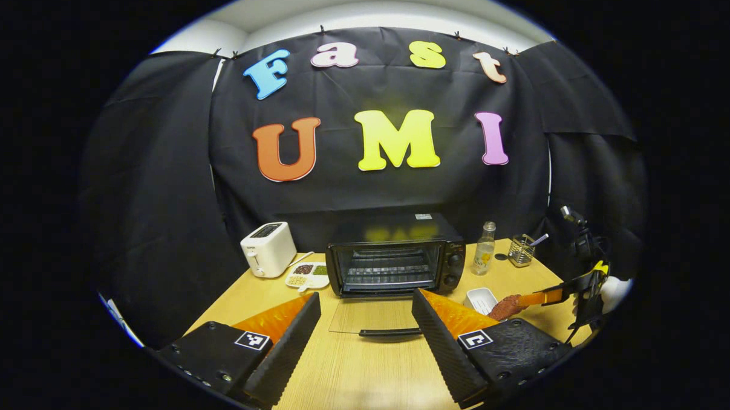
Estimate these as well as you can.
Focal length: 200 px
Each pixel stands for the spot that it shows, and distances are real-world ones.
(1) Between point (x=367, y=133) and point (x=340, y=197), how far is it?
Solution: Around 0.316 metres, point to point.
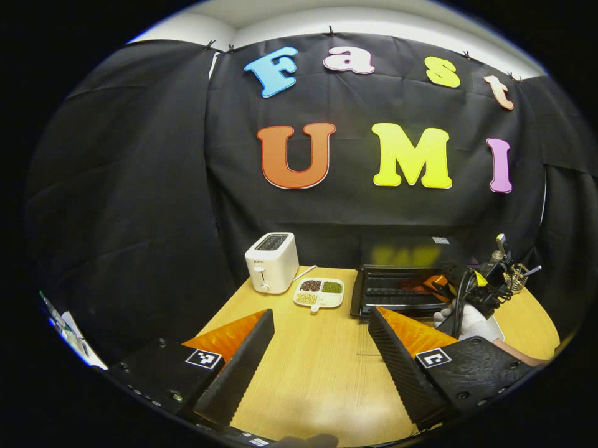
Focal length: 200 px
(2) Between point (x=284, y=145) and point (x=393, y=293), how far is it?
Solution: Around 0.700 metres, point to point.
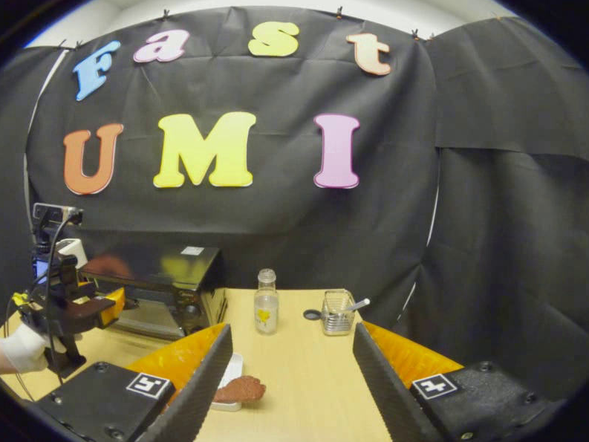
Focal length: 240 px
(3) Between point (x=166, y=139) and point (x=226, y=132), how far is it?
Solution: Around 0.224 metres, point to point.
